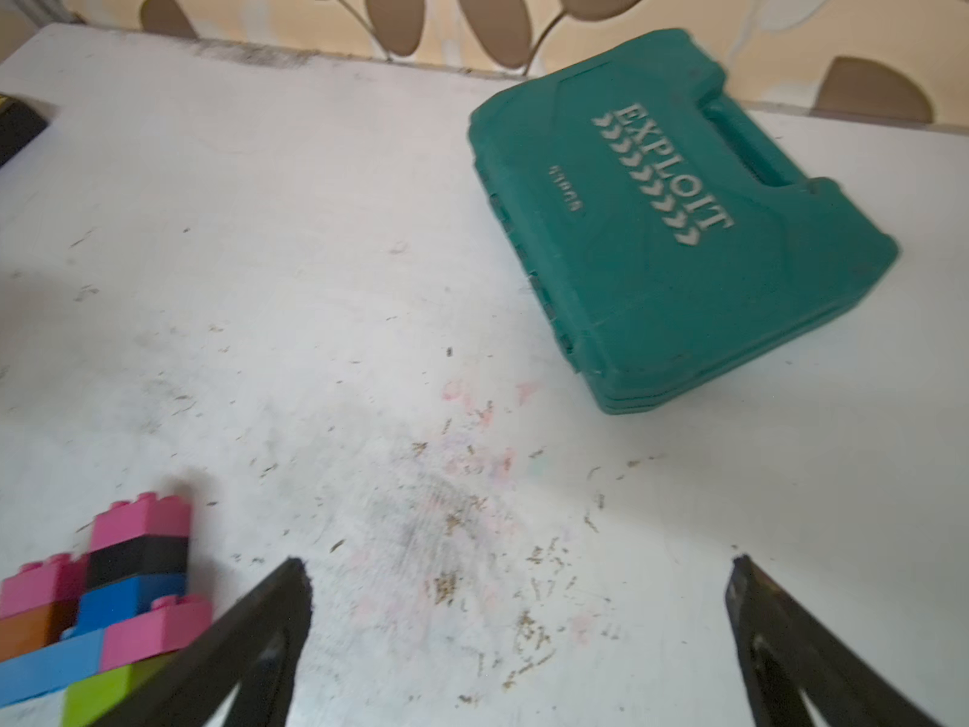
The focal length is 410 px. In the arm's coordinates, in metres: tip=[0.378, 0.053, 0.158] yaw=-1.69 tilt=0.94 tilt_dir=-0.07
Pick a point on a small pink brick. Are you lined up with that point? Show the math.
Small pink brick: pixel (50, 581)
Going straight down, the gripper lands at: (540, 581)
Offset right in the image ≈ -0.275 m
Offset up in the image ≈ -0.003 m
Image right, in the arm's axes = (cos(yaw), sin(yaw)) = (cos(-1.69), sin(-1.69)) = (-0.119, -0.993)
Image up, in the arm's axes = (-sin(yaw), cos(yaw)) = (0.993, -0.119)
Move = offset right × image right + offset up × image up = -0.275 × (-0.119, -0.993) + (-0.003) × (0.993, -0.119) = (0.030, 0.273) m
Goal = tip + move = (0.378, 0.053) + (0.030, 0.273) = (0.408, 0.326) m
Length of the move = √(0.030² + 0.273²) = 0.275 m
Lined up (within 0.02 m)? 0.275 ≥ 0.02, so no
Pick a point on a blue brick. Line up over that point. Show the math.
Blue brick: pixel (123, 599)
Going straight down, the gripper lands at: (540, 581)
Offset right in the image ≈ -0.225 m
Offset up in the image ≈ -0.010 m
Image right, in the arm's axes = (cos(yaw), sin(yaw)) = (cos(-1.69), sin(-1.69)) = (-0.119, -0.993)
Image up, in the arm's axes = (-sin(yaw), cos(yaw)) = (0.993, -0.119)
Move = offset right × image right + offset up × image up = -0.225 × (-0.119, -0.993) + (-0.010) × (0.993, -0.119) = (0.017, 0.225) m
Goal = tip + move = (0.378, 0.053) + (0.017, 0.225) = (0.395, 0.278) m
Length of the move = √(0.017² + 0.225²) = 0.226 m
Already lined up (within 0.02 m)? 0.226 ≥ 0.02, so no
